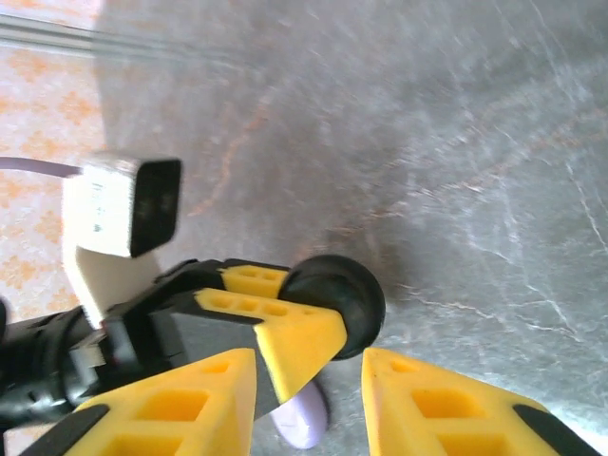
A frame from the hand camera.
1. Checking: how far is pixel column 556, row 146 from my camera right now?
0.119m.
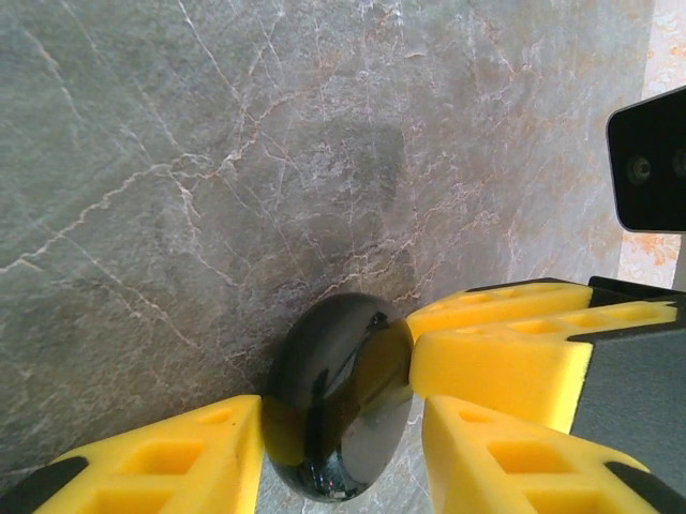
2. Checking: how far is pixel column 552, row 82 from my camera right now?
0.225m.
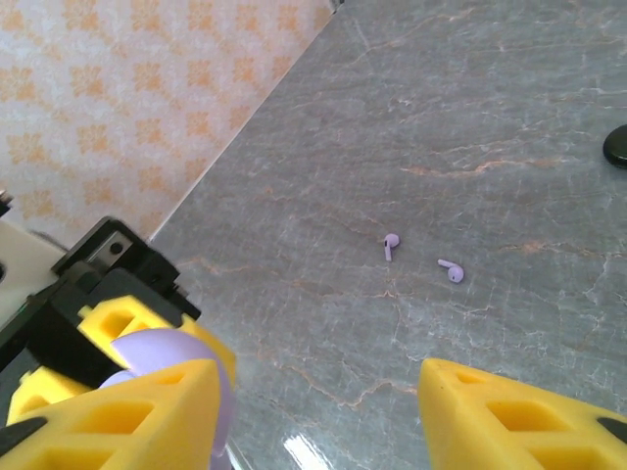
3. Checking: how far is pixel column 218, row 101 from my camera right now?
0.762m.
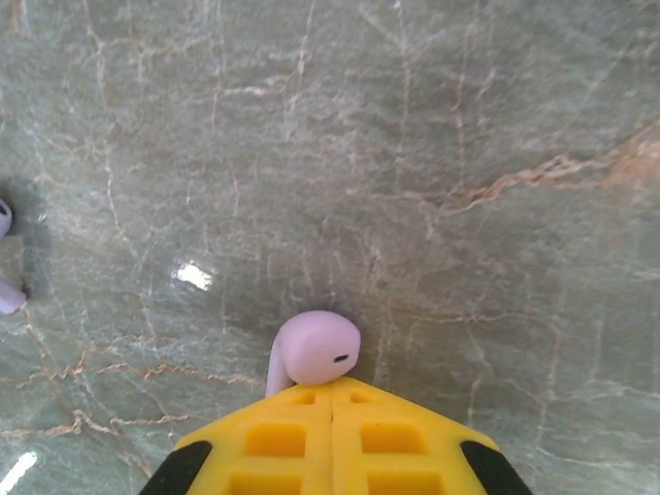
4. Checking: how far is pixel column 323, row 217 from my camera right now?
0.082m.
